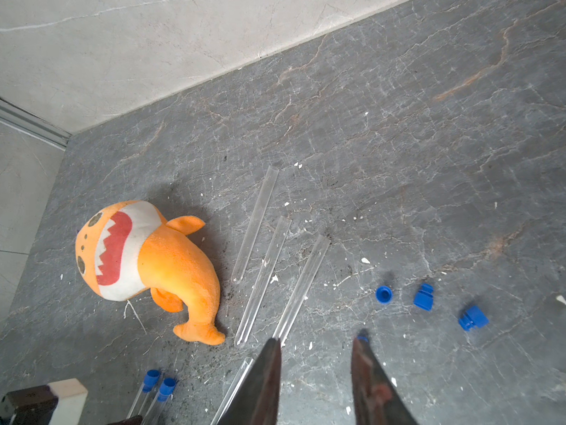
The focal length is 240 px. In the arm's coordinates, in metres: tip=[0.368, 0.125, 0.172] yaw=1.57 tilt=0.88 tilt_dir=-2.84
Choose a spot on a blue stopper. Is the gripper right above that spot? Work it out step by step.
Blue stopper: pixel (423, 300)
Going straight down, the gripper lands at: (374, 326)
Gap right in the image ≈ 0.048 m
Gap up in the image ≈ 0.023 m
Image right, in the arm's axes = (cos(yaw), sin(yaw)) = (cos(1.57), sin(1.57)) = (0.001, 1.000)
Image up, in the arm's axes = (-sin(yaw), cos(yaw)) = (-1.000, 0.001)
Move = gap right * image right + gap up * image up = 0.048 * (0.001, 1.000) + 0.023 * (-1.000, 0.001) = (-0.023, 0.048) m
Goal = tip + move = (0.368, 0.125) + (-0.023, 0.048) = (0.345, 0.173) m
Length of the move = sqrt((-0.023)^2 + 0.048^2) = 0.053 m
Lined up (within 0.02 m)? 0.053 >= 0.02, so no
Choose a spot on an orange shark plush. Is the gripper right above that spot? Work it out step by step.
Orange shark plush: pixel (136, 253)
Going straight down, the gripper lands at: (374, 326)
Gap right in the image ≈ -0.255 m
Gap up in the image ≈ 0.069 m
Image right, in the arm's axes = (cos(yaw), sin(yaw)) = (cos(1.57), sin(1.57)) = (0.001, 1.000)
Image up, in the arm's axes = (-sin(yaw), cos(yaw)) = (-1.000, 0.001)
Move = gap right * image right + gap up * image up = -0.255 * (0.001, 1.000) + 0.069 * (-1.000, 0.001) = (-0.069, -0.255) m
Goal = tip + move = (0.368, 0.125) + (-0.069, -0.255) = (0.299, -0.130) m
Length of the move = sqrt((-0.069)^2 + (-0.255)^2) = 0.264 m
Lined up (within 0.02 m)? 0.264 >= 0.02, so no
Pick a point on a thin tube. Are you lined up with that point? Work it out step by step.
Thin tube: pixel (272, 171)
Going straight down, the gripper lands at: (374, 326)
Gap right in the image ≈ -0.125 m
Gap up in the image ≈ 0.181 m
Image right, in the arm's axes = (cos(yaw), sin(yaw)) = (cos(1.57), sin(1.57)) = (0.001, 1.000)
Image up, in the arm's axes = (-sin(yaw), cos(yaw)) = (-1.000, 0.001)
Move = gap right * image right + gap up * image up = -0.125 * (0.001, 1.000) + 0.181 * (-1.000, 0.001) = (-0.181, -0.125) m
Goal = tip + move = (0.368, 0.125) + (-0.181, -0.125) = (0.187, 0.000) m
Length of the move = sqrt((-0.181)^2 + (-0.125)^2) = 0.220 m
Lined up (within 0.02 m)? 0.220 >= 0.02, so no
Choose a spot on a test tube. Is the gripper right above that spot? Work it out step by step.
Test tube: pixel (152, 375)
Going straight down, the gripper lands at: (374, 326)
Gap right in the image ≈ -0.279 m
Gap up in the image ≈ -0.060 m
Image right, in the arm's axes = (cos(yaw), sin(yaw)) = (cos(1.57), sin(1.57)) = (0.001, 1.000)
Image up, in the arm's axes = (-sin(yaw), cos(yaw)) = (-1.000, 0.001)
Move = gap right * image right + gap up * image up = -0.279 * (0.001, 1.000) + (-0.060) * (-1.000, 0.001) = (0.060, -0.279) m
Goal = tip + move = (0.368, 0.125) + (0.060, -0.279) = (0.428, -0.154) m
Length of the move = sqrt(0.060^2 + (-0.279)^2) = 0.285 m
Lined up (within 0.02 m)? 0.285 >= 0.02, so no
